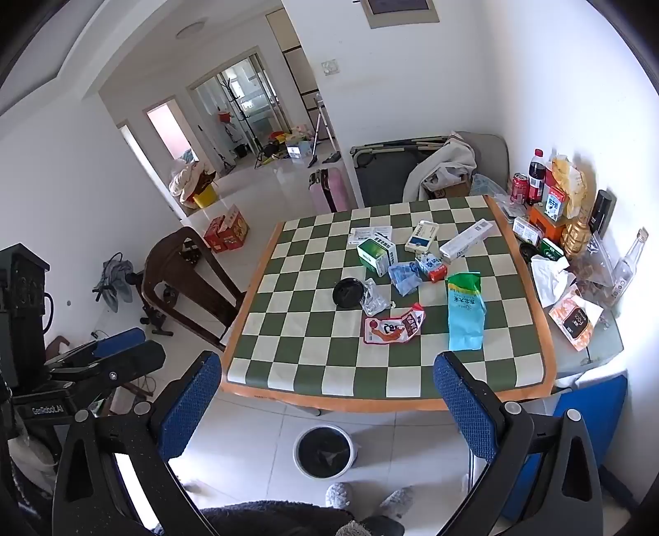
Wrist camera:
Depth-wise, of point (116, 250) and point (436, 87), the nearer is point (436, 87).
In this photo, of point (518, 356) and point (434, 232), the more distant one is point (434, 232).
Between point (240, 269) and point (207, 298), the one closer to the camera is point (207, 298).
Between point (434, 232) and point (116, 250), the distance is 2543 millimetres.
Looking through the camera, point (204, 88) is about 3261 millimetres away.
